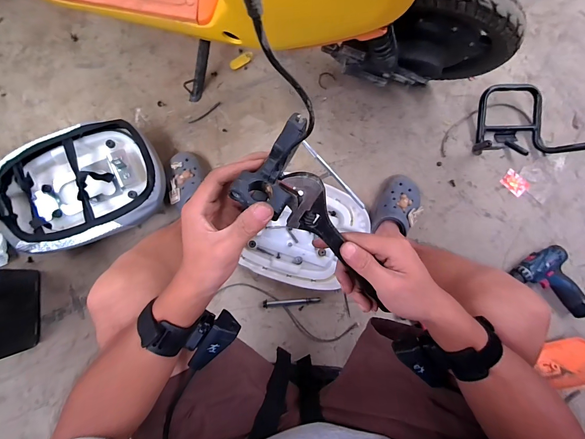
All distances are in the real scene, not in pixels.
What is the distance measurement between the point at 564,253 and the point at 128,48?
1272mm

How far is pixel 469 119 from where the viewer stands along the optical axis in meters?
0.858

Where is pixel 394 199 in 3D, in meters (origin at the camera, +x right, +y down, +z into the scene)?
(0.255, -0.050, 0.758)

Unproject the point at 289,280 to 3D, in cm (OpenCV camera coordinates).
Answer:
(-0.7, 15.3, 75.4)

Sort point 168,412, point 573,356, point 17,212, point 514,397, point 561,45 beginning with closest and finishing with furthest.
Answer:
1. point 514,397
2. point 168,412
3. point 17,212
4. point 573,356
5. point 561,45

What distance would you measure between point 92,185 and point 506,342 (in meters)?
0.819

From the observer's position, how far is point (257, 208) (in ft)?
0.813

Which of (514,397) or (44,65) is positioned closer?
(514,397)

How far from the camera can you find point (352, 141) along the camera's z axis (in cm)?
83.6

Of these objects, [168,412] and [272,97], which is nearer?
[168,412]

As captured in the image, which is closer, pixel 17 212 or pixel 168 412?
pixel 168 412

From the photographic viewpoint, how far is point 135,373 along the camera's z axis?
30.6cm

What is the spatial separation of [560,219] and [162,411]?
3.399ft

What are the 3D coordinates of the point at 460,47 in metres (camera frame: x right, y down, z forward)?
(0.346, -0.355, 0.625)

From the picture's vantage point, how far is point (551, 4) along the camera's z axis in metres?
0.930

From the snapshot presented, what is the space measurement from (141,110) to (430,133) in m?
0.800

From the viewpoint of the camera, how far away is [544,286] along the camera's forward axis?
793mm

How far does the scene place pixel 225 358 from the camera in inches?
17.53

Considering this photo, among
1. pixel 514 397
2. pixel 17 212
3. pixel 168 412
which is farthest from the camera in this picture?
pixel 17 212

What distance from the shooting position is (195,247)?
274 millimetres

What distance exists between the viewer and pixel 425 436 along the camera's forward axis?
0.384m

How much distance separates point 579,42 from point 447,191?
2.046ft

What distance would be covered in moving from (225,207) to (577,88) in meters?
1.141
